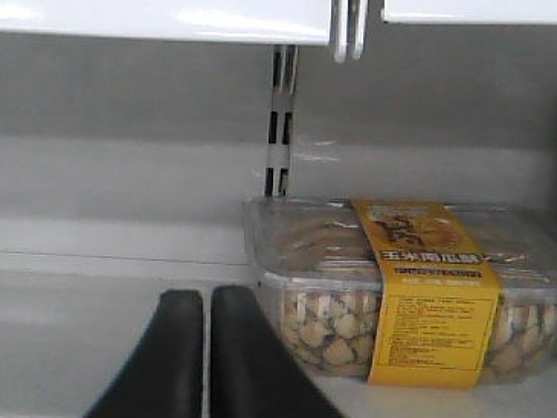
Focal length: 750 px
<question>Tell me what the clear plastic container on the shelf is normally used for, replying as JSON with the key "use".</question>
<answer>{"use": "holding and protecting food"}</answer>
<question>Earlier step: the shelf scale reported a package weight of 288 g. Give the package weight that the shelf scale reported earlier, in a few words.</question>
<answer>288 g</answer>
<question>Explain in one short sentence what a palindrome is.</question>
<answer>A palindrome is a word or phrase that reads the same forwards and backwards.</answer>
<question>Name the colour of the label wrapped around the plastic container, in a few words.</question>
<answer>Yellow-orange</answer>
<question>Based on this photo, what's the distance between point [435, 156] and the yellow label @ [423, 292]? Use a full sentence.</question>
<answer>Between point [435, 156] and the yellow label @ [423, 292], the distance is 17.5 centimetres.</answer>
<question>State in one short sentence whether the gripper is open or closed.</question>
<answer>The gripper looks closed, with its fingers almost touching.</answer>
